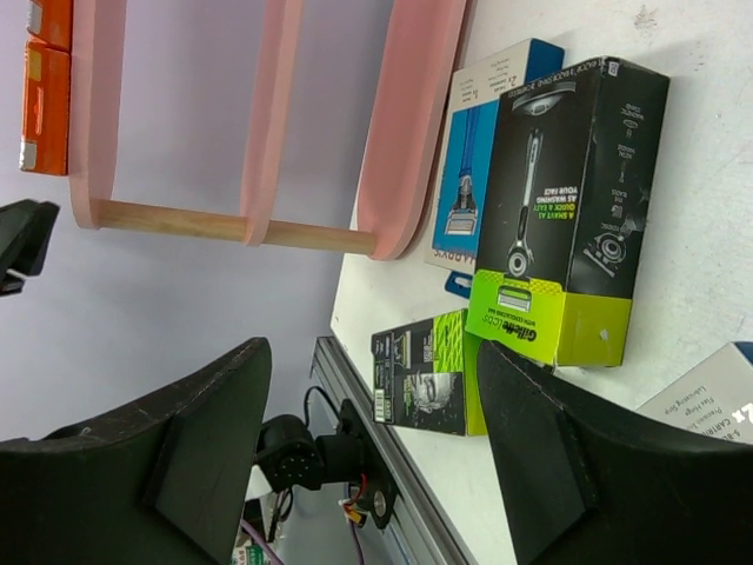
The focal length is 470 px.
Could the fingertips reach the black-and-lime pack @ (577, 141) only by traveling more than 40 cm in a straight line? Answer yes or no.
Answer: no
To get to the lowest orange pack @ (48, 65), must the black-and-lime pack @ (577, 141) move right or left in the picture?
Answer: left
